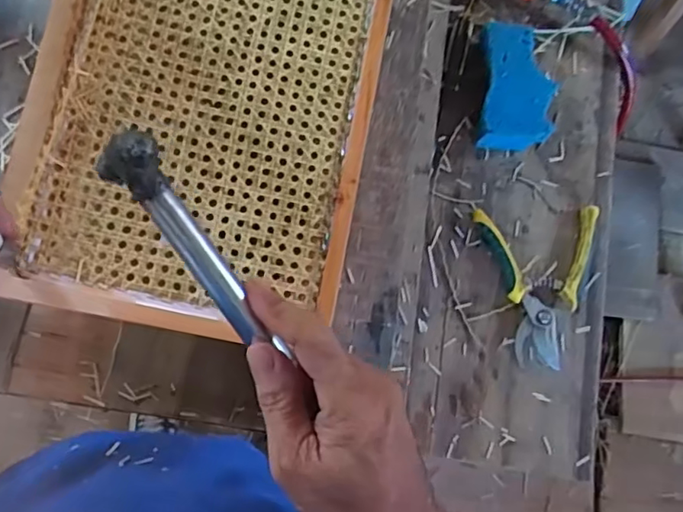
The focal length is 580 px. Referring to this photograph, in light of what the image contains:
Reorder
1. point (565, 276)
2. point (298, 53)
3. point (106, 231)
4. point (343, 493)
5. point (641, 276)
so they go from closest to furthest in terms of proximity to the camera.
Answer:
point (343, 493), point (106, 231), point (298, 53), point (565, 276), point (641, 276)

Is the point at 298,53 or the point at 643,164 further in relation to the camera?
the point at 643,164

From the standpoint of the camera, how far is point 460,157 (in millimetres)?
682

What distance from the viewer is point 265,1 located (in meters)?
0.561

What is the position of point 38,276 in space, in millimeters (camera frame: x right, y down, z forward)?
(-265, 18, 482)

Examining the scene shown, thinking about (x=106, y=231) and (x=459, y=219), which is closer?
(x=106, y=231)

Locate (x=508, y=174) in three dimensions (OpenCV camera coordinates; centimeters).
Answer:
(18.7, -9.2, 68.6)

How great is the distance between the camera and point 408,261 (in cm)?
62.8

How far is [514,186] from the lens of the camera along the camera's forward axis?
0.685 m

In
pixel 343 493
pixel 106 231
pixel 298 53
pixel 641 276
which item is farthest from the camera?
pixel 641 276

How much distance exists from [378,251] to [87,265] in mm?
274

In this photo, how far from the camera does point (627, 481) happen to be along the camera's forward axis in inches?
55.90

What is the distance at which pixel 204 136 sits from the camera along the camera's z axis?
53.2 cm

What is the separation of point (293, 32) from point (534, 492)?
1205mm

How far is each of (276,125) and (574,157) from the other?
35.3cm

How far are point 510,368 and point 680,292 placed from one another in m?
0.999

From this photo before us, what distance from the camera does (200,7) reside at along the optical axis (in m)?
0.548

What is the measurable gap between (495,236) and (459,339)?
120 mm

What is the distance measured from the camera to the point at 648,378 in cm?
140.4

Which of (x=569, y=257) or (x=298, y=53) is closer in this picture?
(x=298, y=53)

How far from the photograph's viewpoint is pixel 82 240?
19.53 inches

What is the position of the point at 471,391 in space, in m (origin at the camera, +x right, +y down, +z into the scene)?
(0.139, 0.147, 0.647)

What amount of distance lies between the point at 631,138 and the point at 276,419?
4.568 ft
